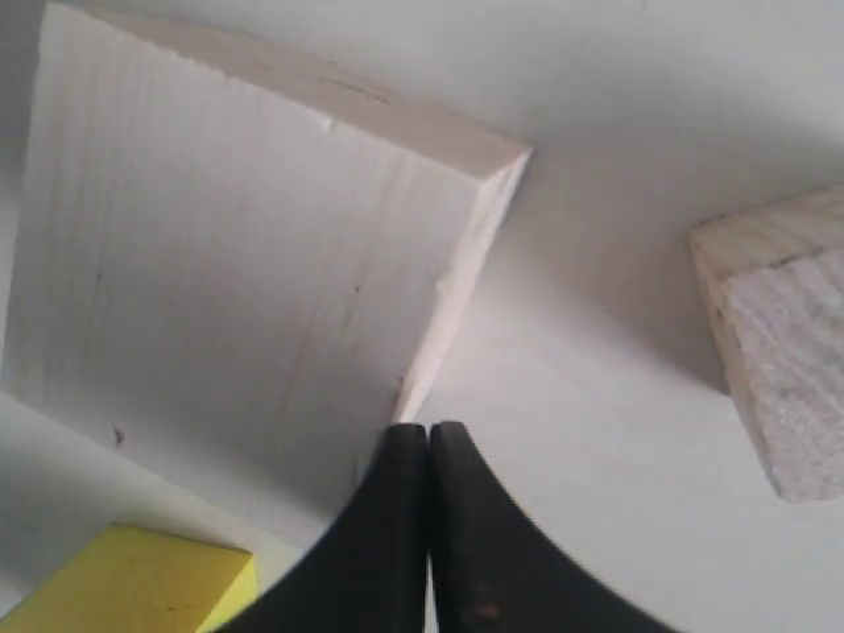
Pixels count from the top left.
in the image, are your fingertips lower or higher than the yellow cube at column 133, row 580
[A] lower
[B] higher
B

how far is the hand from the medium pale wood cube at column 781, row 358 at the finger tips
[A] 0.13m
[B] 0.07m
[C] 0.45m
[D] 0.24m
B

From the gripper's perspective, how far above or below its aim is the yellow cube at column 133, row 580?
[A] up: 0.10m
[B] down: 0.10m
B

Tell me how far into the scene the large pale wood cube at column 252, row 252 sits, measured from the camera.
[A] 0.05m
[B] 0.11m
B

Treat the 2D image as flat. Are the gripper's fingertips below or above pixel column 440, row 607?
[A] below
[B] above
B

